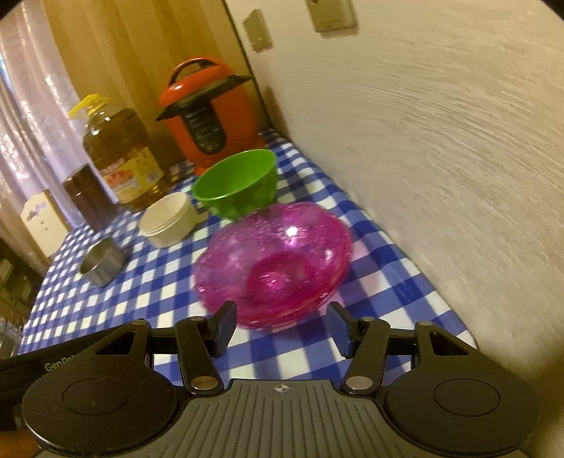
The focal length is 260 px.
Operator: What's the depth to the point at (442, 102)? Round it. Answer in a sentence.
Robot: Its depth is about 14cm.
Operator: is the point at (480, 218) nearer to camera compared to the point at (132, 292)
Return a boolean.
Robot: true
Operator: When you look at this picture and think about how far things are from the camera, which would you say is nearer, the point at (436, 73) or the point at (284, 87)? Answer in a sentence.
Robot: The point at (436, 73) is closer.
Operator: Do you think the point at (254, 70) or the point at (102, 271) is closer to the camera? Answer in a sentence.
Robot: The point at (102, 271) is closer to the camera.
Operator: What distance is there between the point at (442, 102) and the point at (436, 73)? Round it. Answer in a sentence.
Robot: It comes to 2cm.
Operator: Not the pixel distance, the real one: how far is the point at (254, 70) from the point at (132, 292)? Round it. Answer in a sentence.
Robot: They're about 65cm apart.
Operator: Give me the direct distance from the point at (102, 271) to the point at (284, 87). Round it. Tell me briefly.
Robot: Straight line: 53cm.
